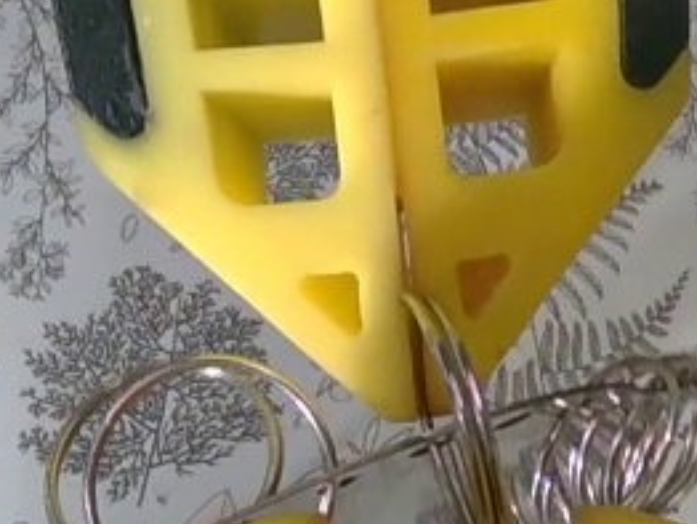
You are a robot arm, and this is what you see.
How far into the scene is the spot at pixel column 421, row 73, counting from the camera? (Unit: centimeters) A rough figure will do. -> About 8 centimetres
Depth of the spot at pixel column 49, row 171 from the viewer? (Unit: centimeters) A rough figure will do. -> About 29 centimetres
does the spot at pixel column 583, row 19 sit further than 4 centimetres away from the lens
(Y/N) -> Y
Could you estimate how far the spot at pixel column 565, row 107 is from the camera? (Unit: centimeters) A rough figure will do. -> About 8 centimetres
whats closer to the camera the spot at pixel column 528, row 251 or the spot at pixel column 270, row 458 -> The spot at pixel column 528, row 251
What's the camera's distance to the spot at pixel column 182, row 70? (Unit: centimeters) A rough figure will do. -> About 8 centimetres
